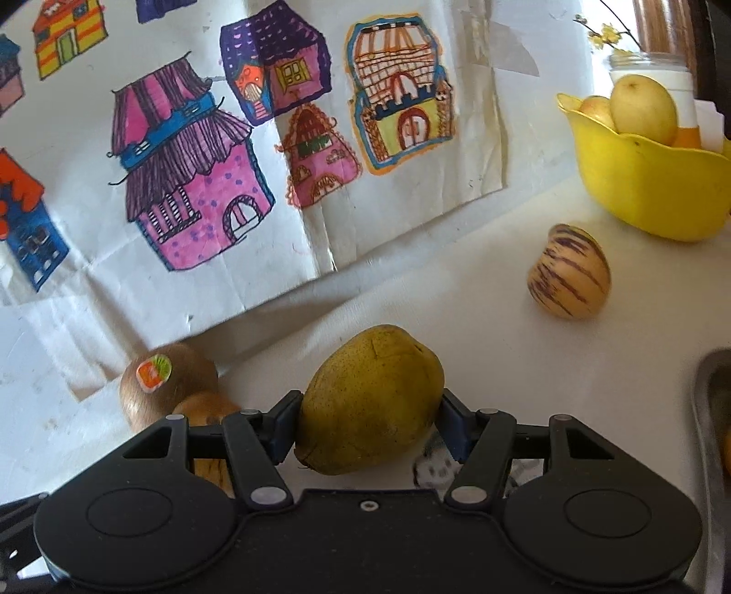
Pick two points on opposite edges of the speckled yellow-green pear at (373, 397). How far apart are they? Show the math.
Physical size ≈ 5.9 cm
Endpoints: (335, 475), (407, 331)
Size in pixels = √((407 − 335)² + (475 − 331)²) = 161 px
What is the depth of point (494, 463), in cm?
6.5
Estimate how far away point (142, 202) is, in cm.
14.1
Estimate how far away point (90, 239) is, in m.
0.133
